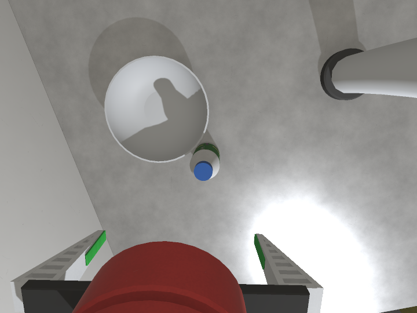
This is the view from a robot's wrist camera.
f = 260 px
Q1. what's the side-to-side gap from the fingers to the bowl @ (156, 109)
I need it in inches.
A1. left 3.2

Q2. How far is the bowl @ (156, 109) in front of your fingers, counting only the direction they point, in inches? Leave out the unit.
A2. 14.2

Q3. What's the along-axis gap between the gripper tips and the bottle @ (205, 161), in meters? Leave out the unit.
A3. 0.247

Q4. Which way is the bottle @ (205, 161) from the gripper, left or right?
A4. right

